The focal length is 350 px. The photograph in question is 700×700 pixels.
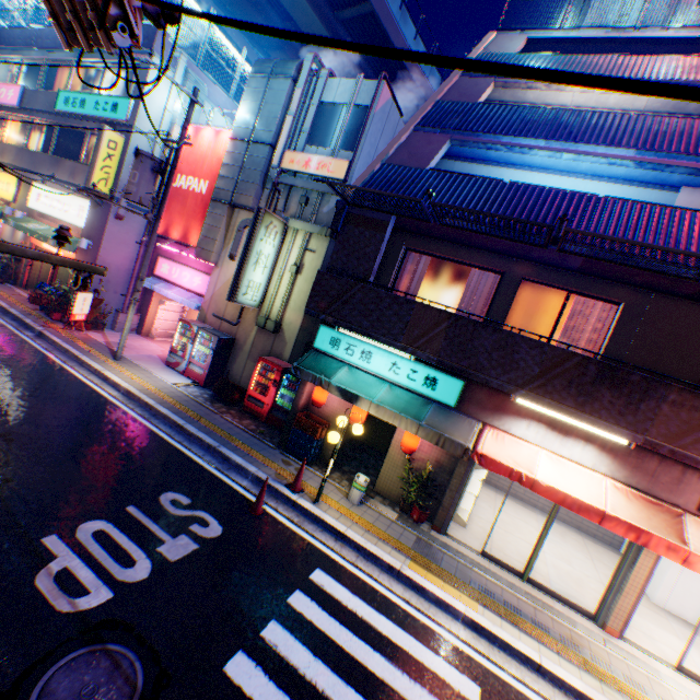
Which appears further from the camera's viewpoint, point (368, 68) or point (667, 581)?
point (368, 68)

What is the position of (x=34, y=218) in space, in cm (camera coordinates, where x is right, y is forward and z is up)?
(-1617, 1794, 675)

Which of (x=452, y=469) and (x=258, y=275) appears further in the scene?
(x=258, y=275)

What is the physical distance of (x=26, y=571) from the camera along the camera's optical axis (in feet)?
15.8

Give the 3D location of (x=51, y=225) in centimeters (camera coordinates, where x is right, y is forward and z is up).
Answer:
(-1469, 1725, 612)

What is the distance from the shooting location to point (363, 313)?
873 centimetres

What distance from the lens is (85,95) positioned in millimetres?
15961

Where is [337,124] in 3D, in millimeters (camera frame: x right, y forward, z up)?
(-458, 12742, 8223)

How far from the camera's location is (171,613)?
4965 millimetres

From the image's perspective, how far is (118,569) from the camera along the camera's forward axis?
532 centimetres

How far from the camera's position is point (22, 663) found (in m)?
3.87

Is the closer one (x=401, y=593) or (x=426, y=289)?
(x=401, y=593)

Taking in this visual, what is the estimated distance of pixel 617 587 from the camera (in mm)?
7660

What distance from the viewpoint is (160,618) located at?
484cm

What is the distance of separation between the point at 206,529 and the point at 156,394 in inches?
242

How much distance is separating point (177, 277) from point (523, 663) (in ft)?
57.2

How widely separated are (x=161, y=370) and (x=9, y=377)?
4542 millimetres

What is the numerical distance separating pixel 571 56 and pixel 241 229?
42.6ft

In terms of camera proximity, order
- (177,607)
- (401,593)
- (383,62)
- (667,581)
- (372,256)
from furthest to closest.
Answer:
(383,62), (667,581), (372,256), (401,593), (177,607)

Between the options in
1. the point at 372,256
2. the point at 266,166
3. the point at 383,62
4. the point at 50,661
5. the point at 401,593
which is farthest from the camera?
the point at 383,62

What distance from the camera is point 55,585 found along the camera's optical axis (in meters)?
4.77

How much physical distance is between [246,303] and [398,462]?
758cm

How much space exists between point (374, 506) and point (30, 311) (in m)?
16.4
